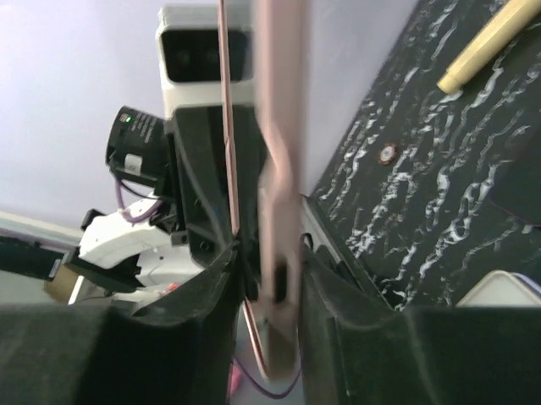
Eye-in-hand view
> Give me the range from the camera to the pink case located at <278, 194>.
(A) 141 mm
(B) 93 mm
(C) 61 mm
(D) 214 mm
B
> Give me the range from the camera to the spot at pixel <155, 311>.
(A) 157 mm
(B) 74 mm
B
> Give me the range from the camera to the spot at pixel <513, 25>.
(A) 1455 mm
(B) 753 mm
(C) 390 mm
C
> Give me the range from the camera to the spot at pixel <378, 314>.
(A) 314 mm
(B) 70 mm
(C) 148 mm
(D) 33 mm
B
> Give me the range from the camera to the spot at pixel <418, 75>.
(A) 121 mm
(B) 553 mm
(C) 258 mm
B
